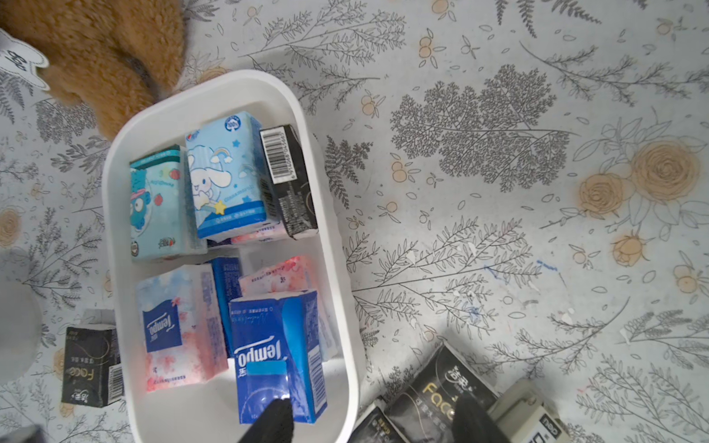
(1) How far is the worktop seen at (554, 252) from where the picture was taken?
Solution: about 206 mm
(2) Find the distance between the surface at (453, 403) and the camera.
Solution: about 191 mm
(3) Could you figure out which of the surface at (216, 310) and the surface at (315, 169) is farther away?
Solution: the surface at (216, 310)
(4) How far from the surface at (168, 0) is the surface at (315, 169)?
Solution: about 227 mm
(5) Give the depth of the surface at (668, 103) relative to the camera.
Solution: about 200 mm
(6) Which is the closer of the two, the surface at (623, 394) or the surface at (168, 0)?
Solution: the surface at (623, 394)
(7) Could you tell me how far apart the worktop seen at (554, 252) and the surface at (453, 403) really are?
Solution: about 120 mm
